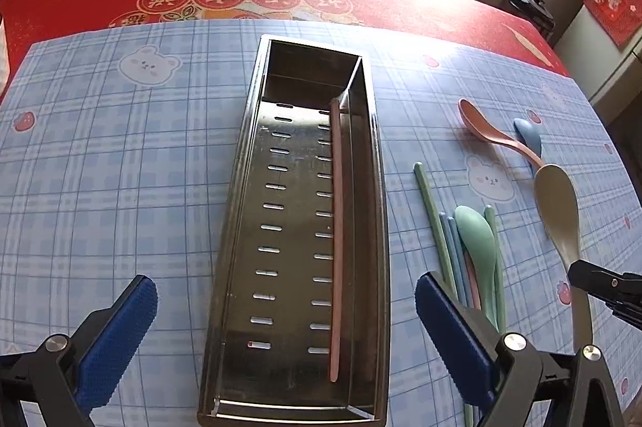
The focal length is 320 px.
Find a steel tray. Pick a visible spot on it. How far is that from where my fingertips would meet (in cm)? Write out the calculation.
Where the fingertips would meet: pixel (283, 267), depth ≈ 13.1 cm
Steel tray: pixel (377, 202), depth ≈ 19.3 cm
Ahead = object depth − fingertip depth = 19.3 − 13.1 = 6.2 cm
Right of the fingertips ≈ 5.8 cm
Down from the fingertips ≈ -2.3 cm
Total distance = √(ahead² + right² + down²) = √(6.2² + 5.8² + (-2.3)²) = 8.8 cm
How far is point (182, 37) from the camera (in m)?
0.30
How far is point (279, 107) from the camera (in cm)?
27.2
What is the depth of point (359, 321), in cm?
18.3
